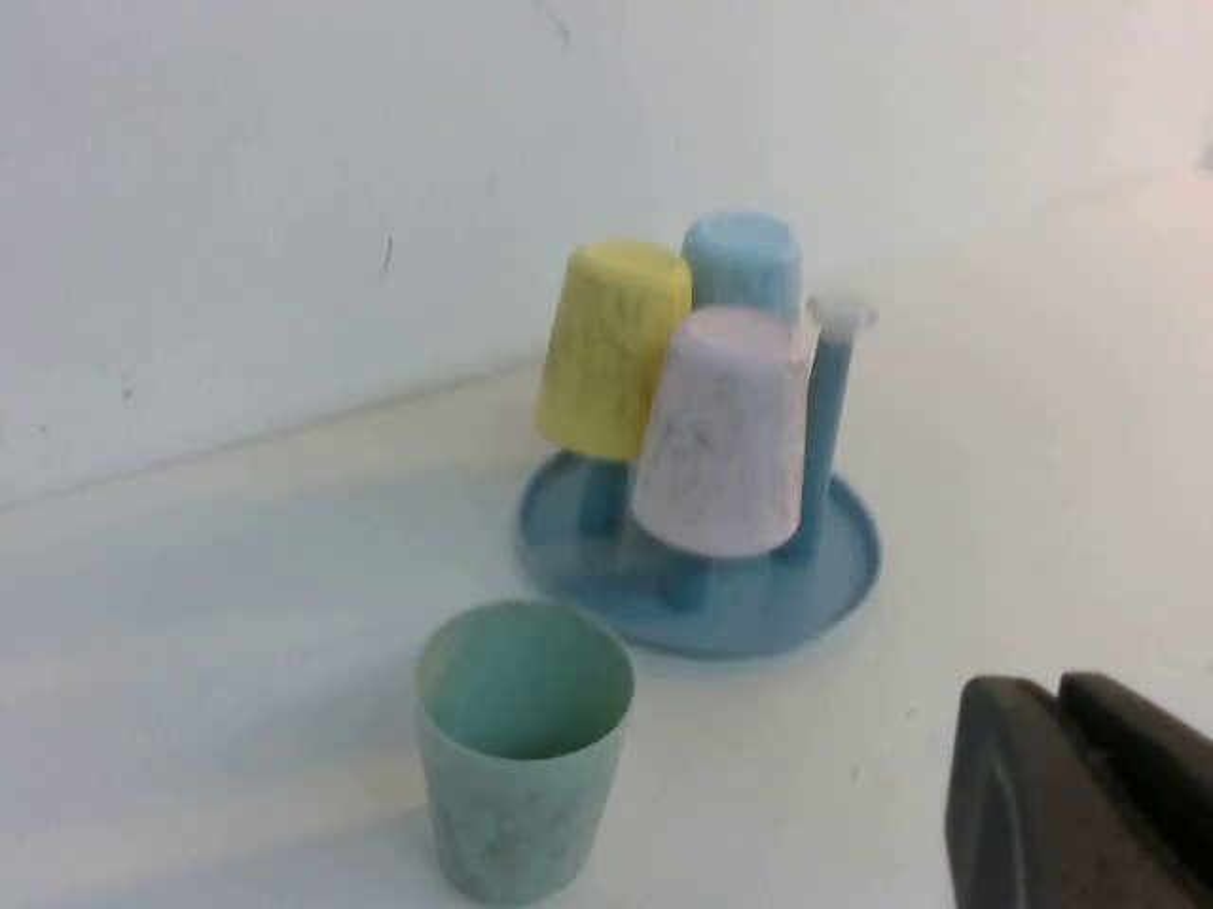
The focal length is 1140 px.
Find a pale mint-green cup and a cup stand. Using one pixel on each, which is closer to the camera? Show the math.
Pale mint-green cup: pixel (524, 682), depth ≈ 42.5 cm
Cup stand: pixel (768, 605), depth ≈ 53.1 cm
Comparison: 42.5 < 53.1
Closer to the camera: pale mint-green cup
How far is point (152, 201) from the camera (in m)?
0.54
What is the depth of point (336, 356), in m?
0.63
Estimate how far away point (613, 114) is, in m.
0.64
